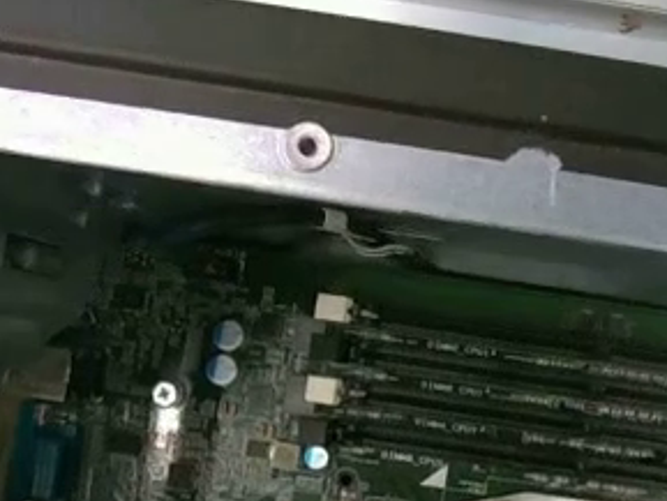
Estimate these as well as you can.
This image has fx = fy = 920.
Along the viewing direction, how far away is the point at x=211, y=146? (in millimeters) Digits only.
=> 95
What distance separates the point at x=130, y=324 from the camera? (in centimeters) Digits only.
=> 24.5
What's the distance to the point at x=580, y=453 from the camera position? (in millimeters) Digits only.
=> 230
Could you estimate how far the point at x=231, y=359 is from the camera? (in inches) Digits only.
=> 9.2
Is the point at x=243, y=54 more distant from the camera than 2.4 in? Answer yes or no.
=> yes
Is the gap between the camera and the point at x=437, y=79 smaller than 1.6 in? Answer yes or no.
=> no
